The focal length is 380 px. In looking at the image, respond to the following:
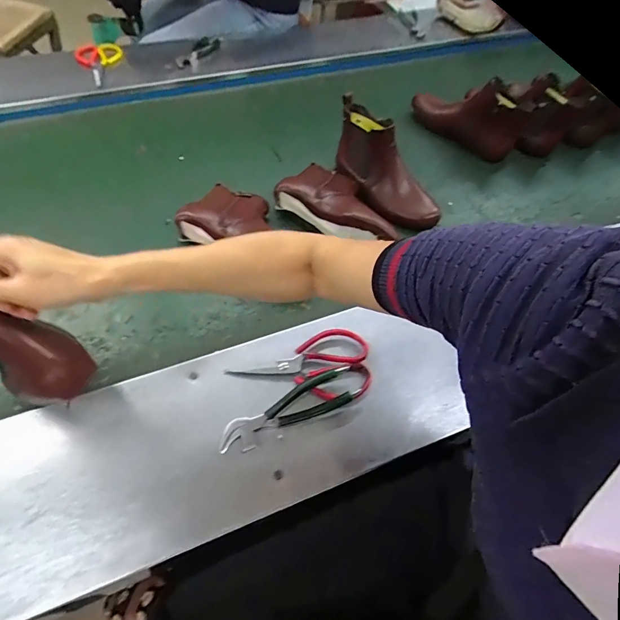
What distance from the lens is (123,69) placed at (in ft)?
3.59

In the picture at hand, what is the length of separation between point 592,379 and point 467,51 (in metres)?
1.18

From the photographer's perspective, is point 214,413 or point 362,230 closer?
point 214,413

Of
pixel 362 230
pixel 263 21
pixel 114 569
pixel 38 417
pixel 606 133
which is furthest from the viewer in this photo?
pixel 263 21

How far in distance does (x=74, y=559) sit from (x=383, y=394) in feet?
1.37

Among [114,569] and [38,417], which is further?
[38,417]

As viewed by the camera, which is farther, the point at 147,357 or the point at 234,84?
the point at 234,84

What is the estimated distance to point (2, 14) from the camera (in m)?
1.29

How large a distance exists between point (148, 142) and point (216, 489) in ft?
3.29

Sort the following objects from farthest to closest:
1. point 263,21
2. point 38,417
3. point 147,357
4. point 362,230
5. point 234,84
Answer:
point 263,21
point 234,84
point 362,230
point 147,357
point 38,417

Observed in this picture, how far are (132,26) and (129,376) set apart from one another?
1.24m

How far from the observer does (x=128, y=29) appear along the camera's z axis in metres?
1.23

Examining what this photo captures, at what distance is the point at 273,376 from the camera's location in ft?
1.80

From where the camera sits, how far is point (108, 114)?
997 millimetres

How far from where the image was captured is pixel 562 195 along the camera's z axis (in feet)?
2.69

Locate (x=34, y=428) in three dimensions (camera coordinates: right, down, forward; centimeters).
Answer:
(-35.0, 15.1, 48.2)

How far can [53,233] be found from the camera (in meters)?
1.09

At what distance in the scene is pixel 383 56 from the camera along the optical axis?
106.9cm

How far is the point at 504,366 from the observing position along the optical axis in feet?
0.73

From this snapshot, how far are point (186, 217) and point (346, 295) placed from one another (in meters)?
0.40

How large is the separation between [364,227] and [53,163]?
2.911 feet

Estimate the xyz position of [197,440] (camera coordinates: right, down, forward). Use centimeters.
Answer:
(-15.0, 17.5, 50.8)

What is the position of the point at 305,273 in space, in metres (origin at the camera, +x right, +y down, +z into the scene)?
(-0.005, -0.038, 0.399)
